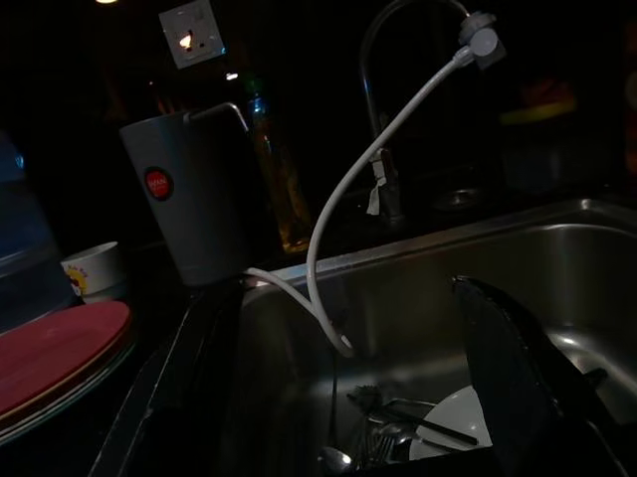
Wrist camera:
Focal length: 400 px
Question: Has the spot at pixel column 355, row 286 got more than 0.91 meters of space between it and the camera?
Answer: No

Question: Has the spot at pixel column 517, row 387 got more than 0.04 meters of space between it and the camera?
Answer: Yes

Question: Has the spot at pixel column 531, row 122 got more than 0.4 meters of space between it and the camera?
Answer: Yes

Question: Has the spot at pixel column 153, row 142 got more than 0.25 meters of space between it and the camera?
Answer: Yes

